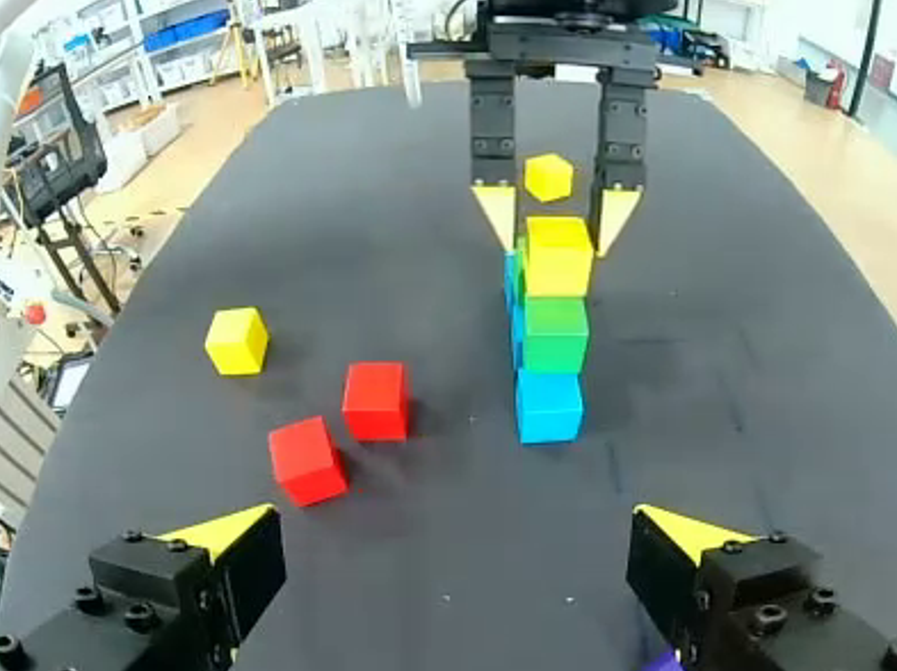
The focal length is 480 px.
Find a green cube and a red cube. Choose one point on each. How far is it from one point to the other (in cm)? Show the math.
Green cube: pixel (558, 327), depth ≈ 22.9 cm
Red cube: pixel (375, 395), depth ≈ 24.2 cm
Gap in the image plane ≈ 9.7 cm
Depth gap = 24.2 - 22.9 = 1.3 cm
Straight-line distance = sqrt(gap in the image plane^2 + depth gap^2) = sqrt(9.7^2 + 1.3^2) = 9.8 cm
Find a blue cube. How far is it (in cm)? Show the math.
Pixel: (546, 395)
Edge pixels: (516, 408), (583, 408)
Apparent size = 583 - 516 = 67 px
Physical size ≈ 3.3 cm
Depth = focal length * physical size / apparent size = 480 * 3.3 / 67 = 23.6 cm
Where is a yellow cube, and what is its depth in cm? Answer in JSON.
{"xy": [238, 336], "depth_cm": 27.2}
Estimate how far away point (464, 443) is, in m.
0.256
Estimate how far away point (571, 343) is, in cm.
23.0
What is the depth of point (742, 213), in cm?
40.6
